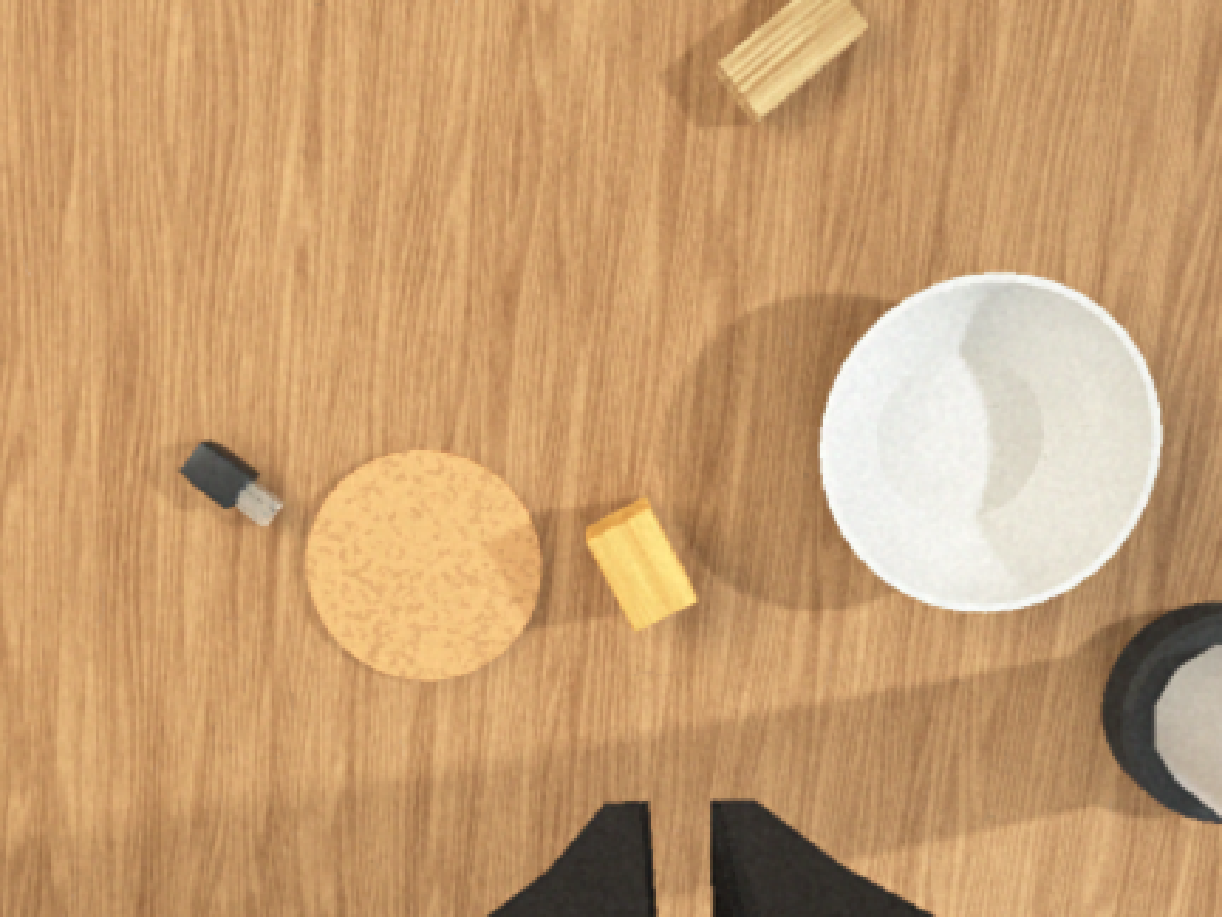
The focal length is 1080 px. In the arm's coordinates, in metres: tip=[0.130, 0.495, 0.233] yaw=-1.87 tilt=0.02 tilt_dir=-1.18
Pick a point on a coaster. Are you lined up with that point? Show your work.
Coaster: pixel (425, 564)
Going straight down, the gripper lands at: (622, 495)
Error right in the image ≈ -0.081 m
Error up in the image ≈ -0.026 m
Image right, in the arm's axes = (cos(yaw), sin(yaw)) = (cos(-1.87), sin(-1.87)) = (-0.295, -0.956)
Image up, in the arm's axes = (-sin(yaw), cos(yaw)) = (0.956, -0.295)
Move = error right · image right + error up · image up = -0.081 · (-0.295, -0.956) + (-0.026) · (0.956, -0.295) = (-0.001, 0.085) m
Goal = tip + move = (0.130, 0.495) + (-0.001, 0.085) = (0.129, 0.580) m
Length of the move = √((-0.001)² + 0.085²) = 0.085 m
Lined up (within 0.02 m)? 0.085 ≥ 0.02, so no
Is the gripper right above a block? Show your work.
Block: pixel (640, 564)
Going straight down, the gripper lands at: (622, 495)
Error right in the image ≈ 0.006 m
Error up in the image ≈ -0.022 m
Image right, in the arm's axes = (cos(yaw), sin(yaw)) = (cos(-1.87), sin(-1.87)) = (-0.295, -0.956)
Image up, in the arm's axes = (-sin(yaw), cos(yaw)) = (0.956, -0.295)
Move = error right · image right + error up · image up = 0.006 · (-0.295, -0.956) + (-0.022) · (0.956, -0.295) = (-0.023, 0.001) m
Goal = tip + move = (0.130, 0.495) + (-0.023, 0.001) = (0.107, 0.496) m
Length of the move = √((-0.023)² + 0.001²) = 0.023 m
Lined up (within 0.02 m)? 0.023 ≥ 0.02, so no
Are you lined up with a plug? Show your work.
Plug: pixel (230, 482)
Going straight down, the gripper lands at: (622, 495)
Error right in the image ≈ -0.155 m
Error up in the image ≈ 0.012 m
Image right, in the arm's axes = (cos(yaw), sin(yaw)) = (cos(-1.87), sin(-1.87)) = (-0.295, -0.956)
Image up, in the arm's axes = (-sin(yaw), cos(yaw)) = (0.956, -0.295)
Move = error right · image right + error up · image up = -0.155 · (-0.295, -0.956) + 0.012 · (0.956, -0.295) = (0.057, 0.145) m
Goal = tip + move = (0.130, 0.495) + (0.057, 0.145) = (0.187, 0.640) m
Length of the move = √(0.057² + 0.145²) = 0.156 m
Lined up (within 0.02 m)? 0.156 ≥ 0.02, so no
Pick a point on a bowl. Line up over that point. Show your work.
Bowl: pixel (991, 442)
Going straight down, the gripper lands at: (622, 495)
Error right in the image ≈ 0.149 m
Error up in the image ≈ 0.018 m
Image right, in the arm's axes = (cos(yaw), sin(yaw)) = (cos(-1.87), sin(-1.87)) = (-0.295, -0.956)
Image up, in the arm's axes = (-sin(yaw), cos(yaw)) = (0.956, -0.295)
Move = error right · image right + error up · image up = 0.149 · (-0.295, -0.956) + 0.018 · (0.956, -0.295) = (-0.027, -0.148) m
Goal = tip + move = (0.130, 0.495) + (-0.027, -0.148) = (0.103, 0.347) m
Length of the move = √((-0.027)² + (-0.148)²) = 0.150 m
Lined up before the move (within 0.02 m)? 0.150 ≥ 0.02, so no
